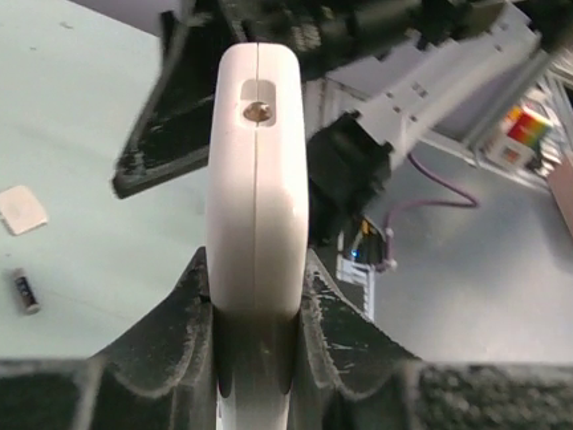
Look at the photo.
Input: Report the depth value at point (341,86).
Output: 86.9 cm.
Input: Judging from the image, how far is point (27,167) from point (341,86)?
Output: 48.6 cm.
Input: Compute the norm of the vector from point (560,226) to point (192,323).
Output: 89.3 cm.
